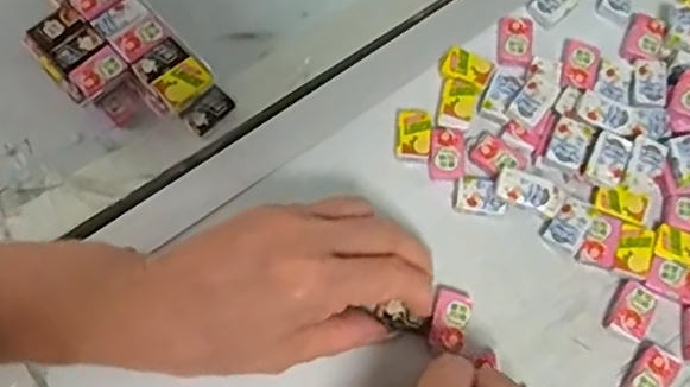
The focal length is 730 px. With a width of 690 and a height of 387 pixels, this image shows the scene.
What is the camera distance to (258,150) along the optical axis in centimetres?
37.3

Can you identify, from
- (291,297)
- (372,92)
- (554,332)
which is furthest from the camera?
(372,92)

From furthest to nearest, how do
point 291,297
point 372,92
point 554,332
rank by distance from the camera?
point 372,92, point 554,332, point 291,297

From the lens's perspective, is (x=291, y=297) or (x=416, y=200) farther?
(x=416, y=200)

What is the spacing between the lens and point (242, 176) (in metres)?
0.367

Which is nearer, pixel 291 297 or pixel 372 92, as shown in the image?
pixel 291 297

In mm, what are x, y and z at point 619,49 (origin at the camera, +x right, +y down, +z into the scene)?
(148, -78, 393)

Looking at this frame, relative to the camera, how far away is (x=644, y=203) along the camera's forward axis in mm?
358

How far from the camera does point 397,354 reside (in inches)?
13.40

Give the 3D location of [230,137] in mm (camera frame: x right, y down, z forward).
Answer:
(-59, -29, 375)

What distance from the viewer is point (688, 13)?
0.384 m

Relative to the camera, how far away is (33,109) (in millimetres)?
378

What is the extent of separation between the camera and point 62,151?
371mm

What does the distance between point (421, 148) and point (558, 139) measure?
0.068 m

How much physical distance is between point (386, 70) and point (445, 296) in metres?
0.125

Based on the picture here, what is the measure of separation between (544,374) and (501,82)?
14.7 cm

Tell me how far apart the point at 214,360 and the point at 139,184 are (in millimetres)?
121

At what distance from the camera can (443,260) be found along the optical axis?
0.356 m

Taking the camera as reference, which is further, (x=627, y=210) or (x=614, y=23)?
(x=614, y=23)

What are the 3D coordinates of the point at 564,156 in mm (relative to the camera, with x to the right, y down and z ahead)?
(107, -18, 356)

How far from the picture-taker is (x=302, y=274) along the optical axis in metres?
0.281

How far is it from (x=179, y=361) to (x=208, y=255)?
0.042m
